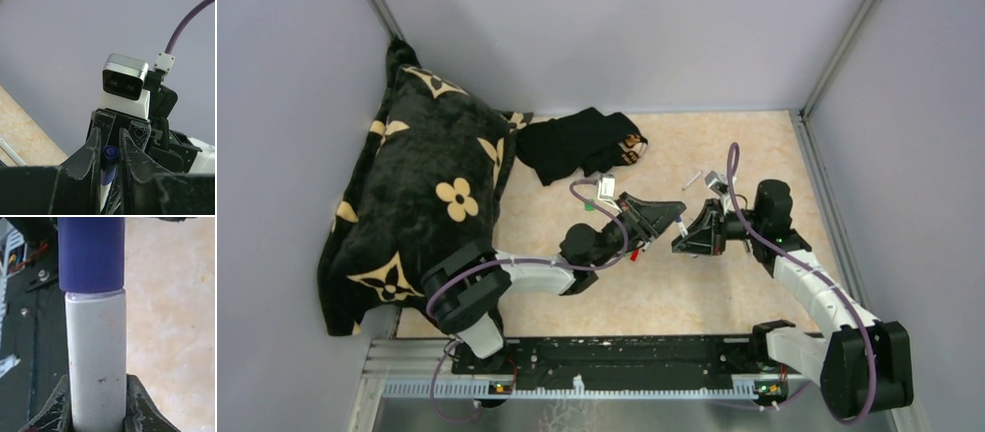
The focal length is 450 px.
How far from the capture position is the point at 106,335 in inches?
3.69

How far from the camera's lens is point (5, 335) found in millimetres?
532

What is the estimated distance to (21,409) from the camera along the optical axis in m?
0.455

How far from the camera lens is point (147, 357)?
0.411 m

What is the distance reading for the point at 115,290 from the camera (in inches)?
3.57

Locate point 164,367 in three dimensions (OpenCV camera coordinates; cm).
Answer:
(5.1, 3.7, 39.5)

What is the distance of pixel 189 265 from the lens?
44.1 centimetres

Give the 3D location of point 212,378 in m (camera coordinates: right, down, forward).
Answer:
(0.086, 0.044, 0.364)

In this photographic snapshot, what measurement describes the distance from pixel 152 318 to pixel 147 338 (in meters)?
0.023

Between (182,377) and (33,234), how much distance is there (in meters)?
0.299

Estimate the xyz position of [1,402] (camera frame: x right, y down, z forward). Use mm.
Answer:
(-111, 82, 477)

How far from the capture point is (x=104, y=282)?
0.089 m

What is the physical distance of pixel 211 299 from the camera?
0.405m

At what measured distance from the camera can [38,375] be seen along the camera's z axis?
47.0cm
